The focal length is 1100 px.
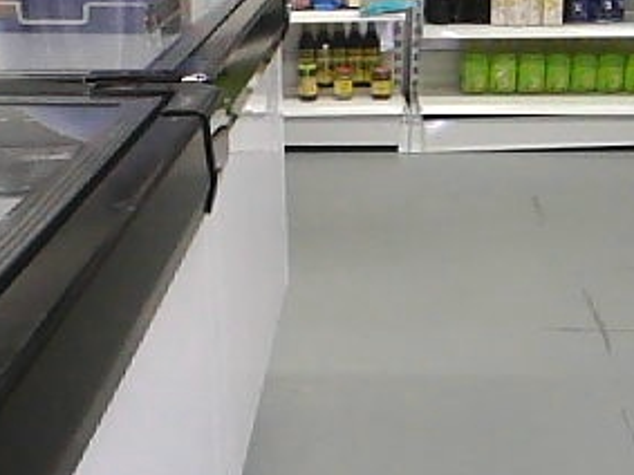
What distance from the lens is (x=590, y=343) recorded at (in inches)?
97.11

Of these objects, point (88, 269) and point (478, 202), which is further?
point (478, 202)

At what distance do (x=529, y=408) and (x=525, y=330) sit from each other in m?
0.39

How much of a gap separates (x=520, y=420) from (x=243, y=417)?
0.95m

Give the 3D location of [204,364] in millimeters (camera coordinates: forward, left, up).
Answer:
(972, 99, -112)

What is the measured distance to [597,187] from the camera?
3.60 meters

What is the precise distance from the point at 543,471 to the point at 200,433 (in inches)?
44.93

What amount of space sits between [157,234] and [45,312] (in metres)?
0.20

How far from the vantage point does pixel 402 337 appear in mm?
2509

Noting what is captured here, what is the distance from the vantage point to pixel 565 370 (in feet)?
7.64

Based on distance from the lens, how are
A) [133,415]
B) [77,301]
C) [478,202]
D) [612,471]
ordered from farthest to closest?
[478,202] → [612,471] → [133,415] → [77,301]

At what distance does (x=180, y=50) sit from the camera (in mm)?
1141

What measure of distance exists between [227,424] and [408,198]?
7.931 ft

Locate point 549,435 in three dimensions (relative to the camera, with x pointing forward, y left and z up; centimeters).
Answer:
(207.3, -44.4, -37.8)

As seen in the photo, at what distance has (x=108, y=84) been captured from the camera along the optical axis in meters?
0.99

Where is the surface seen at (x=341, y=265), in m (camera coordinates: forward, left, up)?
(2.975, -0.067, -0.076)

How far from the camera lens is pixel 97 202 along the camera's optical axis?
0.66 meters

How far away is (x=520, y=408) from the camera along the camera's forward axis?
2175 mm

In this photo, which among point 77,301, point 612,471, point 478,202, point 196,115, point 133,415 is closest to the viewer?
point 77,301

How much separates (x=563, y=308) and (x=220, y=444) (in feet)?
5.61

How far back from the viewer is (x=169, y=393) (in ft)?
2.66
